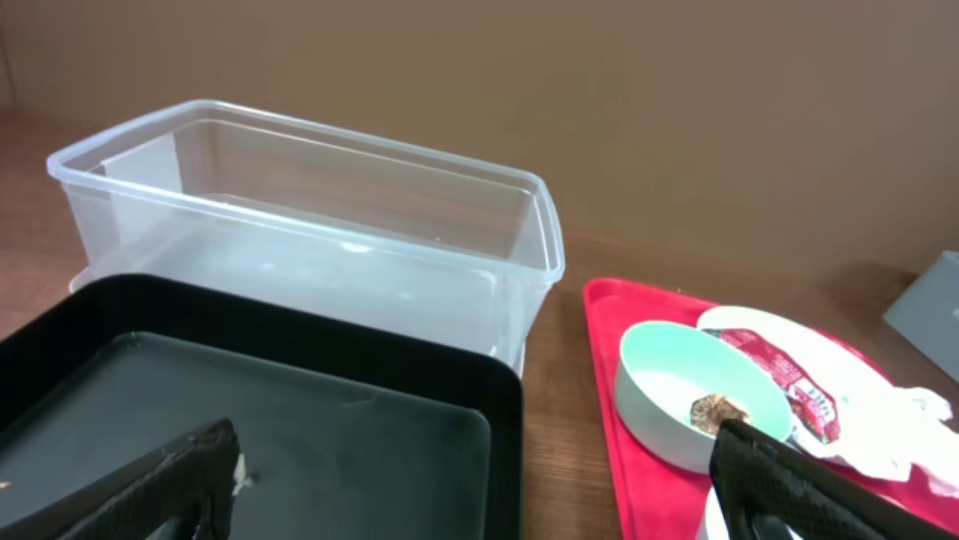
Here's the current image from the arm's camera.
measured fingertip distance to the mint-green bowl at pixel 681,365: 333 mm
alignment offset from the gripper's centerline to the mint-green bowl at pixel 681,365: 159 mm right, 163 mm down
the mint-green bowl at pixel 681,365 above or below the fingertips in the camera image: above
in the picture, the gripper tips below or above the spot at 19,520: above
